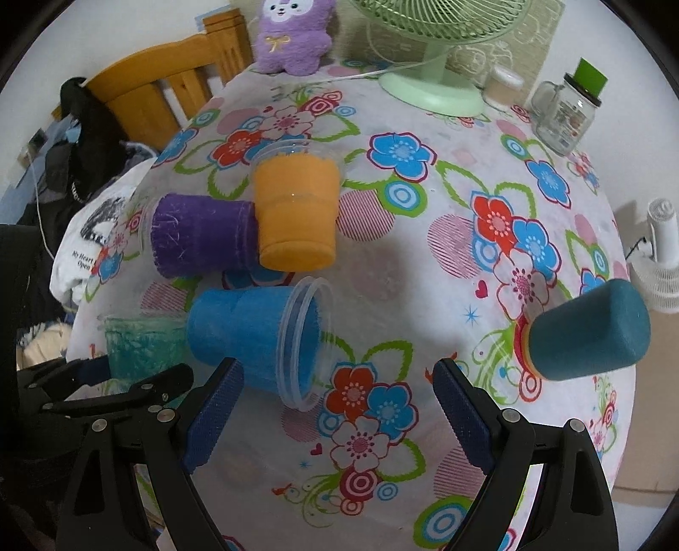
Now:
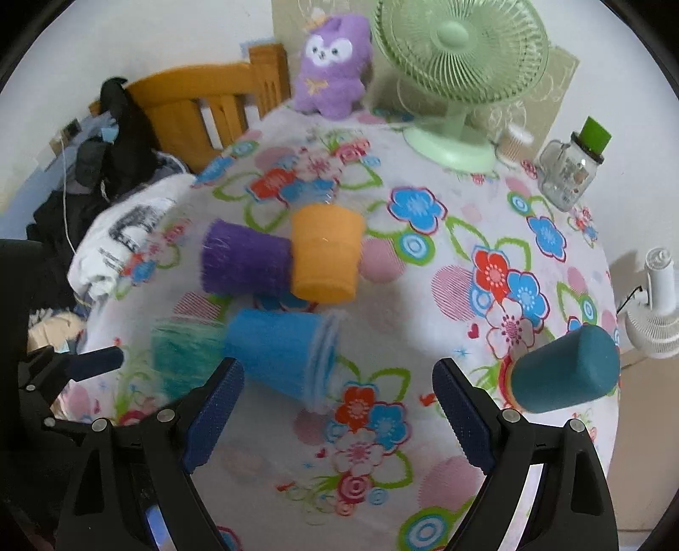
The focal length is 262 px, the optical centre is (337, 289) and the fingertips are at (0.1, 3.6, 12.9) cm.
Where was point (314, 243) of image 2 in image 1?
[279, 201]
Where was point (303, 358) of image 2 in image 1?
[274, 341]
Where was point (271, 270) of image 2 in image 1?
[235, 241]
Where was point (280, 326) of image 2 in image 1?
[247, 305]
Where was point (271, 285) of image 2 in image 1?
[236, 259]
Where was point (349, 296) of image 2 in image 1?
[328, 259]
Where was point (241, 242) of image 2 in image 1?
[196, 214]
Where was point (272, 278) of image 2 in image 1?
[236, 250]
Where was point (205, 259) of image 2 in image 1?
[155, 240]
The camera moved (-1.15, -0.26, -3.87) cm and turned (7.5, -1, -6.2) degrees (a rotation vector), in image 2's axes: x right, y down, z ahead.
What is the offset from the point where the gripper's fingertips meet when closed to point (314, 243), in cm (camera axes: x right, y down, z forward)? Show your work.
Match in image 1: (279, 201)
Lens distortion: too large to triangulate
Depth ~ 20.6 cm
Right of the camera = (x - centre x) * depth / focal length = (314 - 337) * 20.6 / 262 = -1.8 cm
Down from the camera = (y - centre y) * depth / focal length = (243 - 289) * 20.6 / 262 = -3.6 cm
Offset = (right, down, depth) - fingertips = (-1.8, -3.6, 20.6) - (0.1, 3.6, 12.9) = (-1.9, -7.2, 7.7) cm
Between the fingers? no
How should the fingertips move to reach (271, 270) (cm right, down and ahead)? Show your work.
Match in image 1: (235, 241)
Lens distortion: too large to triangulate
Depth ~ 20.5 cm
Right of the camera = (x - centre x) * depth / focal length = (271 - 337) * 20.5 / 262 = -5.2 cm
Down from the camera = (y - centre y) * depth / focal length = (270 - 289) * 20.5 / 262 = -1.5 cm
Offset = (right, down, depth) - fingertips = (-5.2, -1.5, 20.5) - (0.1, 3.6, 12.9) = (-5.3, -5.1, 7.6) cm
Between the fingers? no
